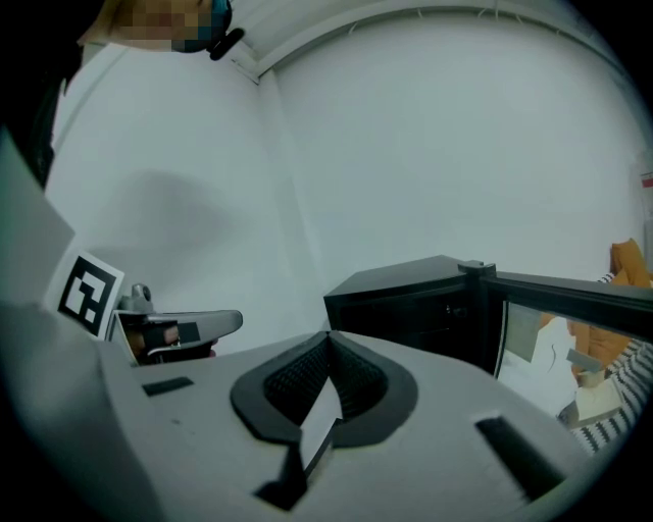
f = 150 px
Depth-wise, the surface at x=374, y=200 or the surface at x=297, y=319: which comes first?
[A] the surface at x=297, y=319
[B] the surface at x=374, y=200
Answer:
B
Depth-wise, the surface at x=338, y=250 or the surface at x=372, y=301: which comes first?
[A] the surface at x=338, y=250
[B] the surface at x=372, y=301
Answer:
B
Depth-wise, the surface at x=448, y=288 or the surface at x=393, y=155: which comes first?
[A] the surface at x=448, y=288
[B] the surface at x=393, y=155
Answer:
A
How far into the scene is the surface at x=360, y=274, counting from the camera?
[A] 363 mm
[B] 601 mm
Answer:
B
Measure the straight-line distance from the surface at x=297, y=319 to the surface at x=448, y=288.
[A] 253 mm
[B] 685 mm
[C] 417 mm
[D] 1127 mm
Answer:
B
